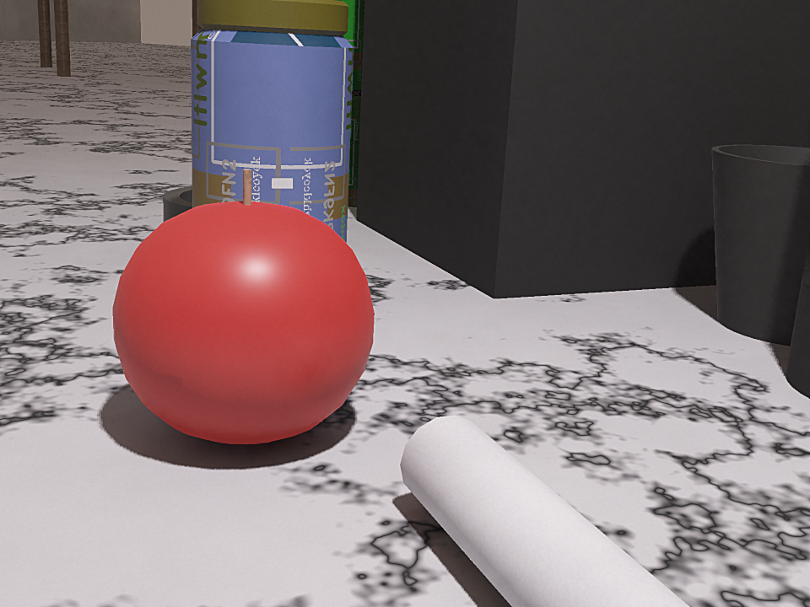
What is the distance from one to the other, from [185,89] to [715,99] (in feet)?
4.915

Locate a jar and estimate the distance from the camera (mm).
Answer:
[272, 104], 408 mm

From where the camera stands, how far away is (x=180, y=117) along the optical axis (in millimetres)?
1278

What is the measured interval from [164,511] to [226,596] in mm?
43

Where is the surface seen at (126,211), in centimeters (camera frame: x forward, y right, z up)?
(62.9, -18.5, 6.1)

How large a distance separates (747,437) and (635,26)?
0.738ft

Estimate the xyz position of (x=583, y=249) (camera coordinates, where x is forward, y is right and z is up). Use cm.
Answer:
(47.6, 9.0, 2.7)

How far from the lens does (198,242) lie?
257 millimetres

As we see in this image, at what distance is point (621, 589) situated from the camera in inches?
6.88

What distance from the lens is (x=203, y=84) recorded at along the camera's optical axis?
1.367 feet

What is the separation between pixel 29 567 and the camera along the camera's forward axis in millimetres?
216

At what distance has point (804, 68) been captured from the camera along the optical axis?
49.8cm

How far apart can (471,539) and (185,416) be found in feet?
0.306

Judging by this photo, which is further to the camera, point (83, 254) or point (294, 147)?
point (83, 254)

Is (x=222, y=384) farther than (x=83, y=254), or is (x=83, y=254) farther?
(x=83, y=254)

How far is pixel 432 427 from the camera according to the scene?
24.6 cm

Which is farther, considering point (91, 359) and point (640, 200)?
point (640, 200)

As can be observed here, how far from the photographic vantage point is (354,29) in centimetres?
65.4
